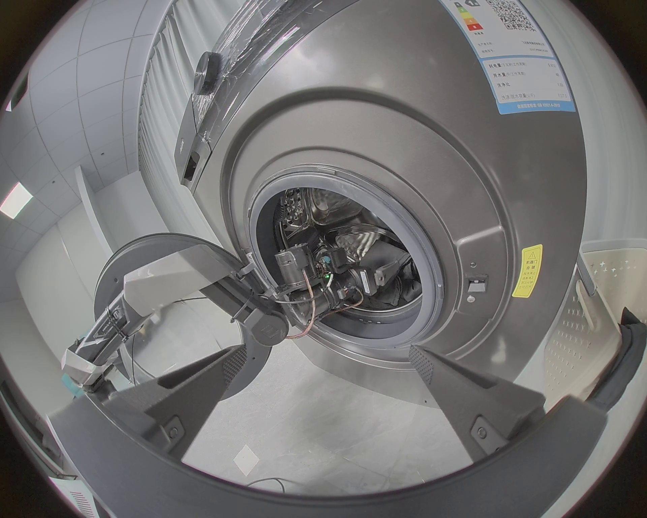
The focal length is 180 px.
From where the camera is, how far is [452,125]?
0.259 ft

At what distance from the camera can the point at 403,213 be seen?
139 millimetres

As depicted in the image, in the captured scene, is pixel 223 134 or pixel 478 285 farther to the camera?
pixel 223 134

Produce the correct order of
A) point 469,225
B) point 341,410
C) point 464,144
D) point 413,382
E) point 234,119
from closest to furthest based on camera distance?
point 464,144 → point 469,225 → point 234,119 → point 413,382 → point 341,410

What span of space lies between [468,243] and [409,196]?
0.07 meters

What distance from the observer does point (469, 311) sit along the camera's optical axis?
0.15 m

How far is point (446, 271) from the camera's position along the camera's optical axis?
147mm

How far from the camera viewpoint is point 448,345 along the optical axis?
0.648ft

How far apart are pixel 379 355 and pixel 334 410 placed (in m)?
0.34

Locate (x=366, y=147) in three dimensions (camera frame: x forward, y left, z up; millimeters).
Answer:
(125, -34, 90)

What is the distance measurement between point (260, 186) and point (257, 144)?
0.183 feet

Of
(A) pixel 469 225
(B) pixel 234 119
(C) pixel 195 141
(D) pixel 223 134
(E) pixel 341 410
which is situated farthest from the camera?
(E) pixel 341 410

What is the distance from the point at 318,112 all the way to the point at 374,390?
65.3 centimetres

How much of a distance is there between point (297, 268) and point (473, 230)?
22.3 centimetres

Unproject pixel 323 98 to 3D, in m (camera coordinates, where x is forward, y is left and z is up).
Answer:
(0.111, 0.000, 0.129)

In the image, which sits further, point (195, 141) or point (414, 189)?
point (195, 141)

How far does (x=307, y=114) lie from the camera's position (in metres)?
0.13

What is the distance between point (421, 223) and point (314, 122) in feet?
0.42

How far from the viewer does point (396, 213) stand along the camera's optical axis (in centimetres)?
14.2

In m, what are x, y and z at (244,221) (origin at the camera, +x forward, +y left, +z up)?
(0.291, 0.141, 0.067)

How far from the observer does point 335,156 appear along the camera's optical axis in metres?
0.14

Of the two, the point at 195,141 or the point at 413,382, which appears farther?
the point at 413,382

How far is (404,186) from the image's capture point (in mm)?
129
